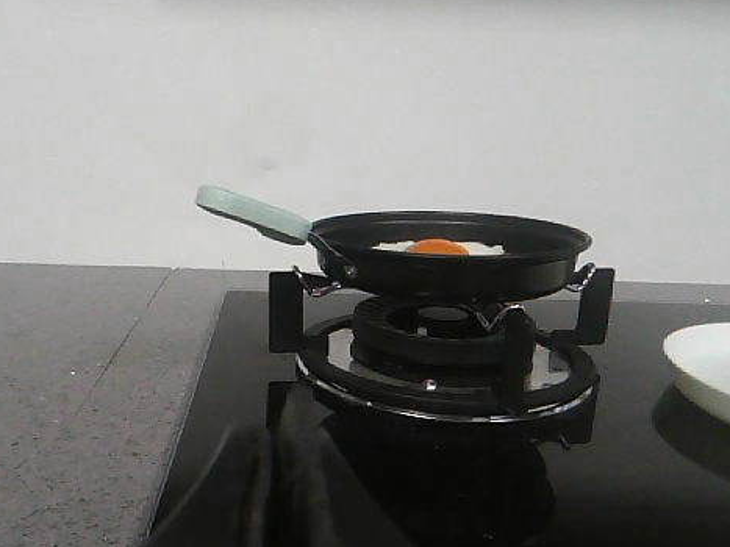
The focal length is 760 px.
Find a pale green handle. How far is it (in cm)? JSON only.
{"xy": [250, 213], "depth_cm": 38.9}
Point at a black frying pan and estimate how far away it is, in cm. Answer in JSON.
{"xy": [454, 258], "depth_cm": 38.2}
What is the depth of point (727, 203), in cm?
72.9
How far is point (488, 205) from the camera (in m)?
0.73
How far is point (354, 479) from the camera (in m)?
0.10
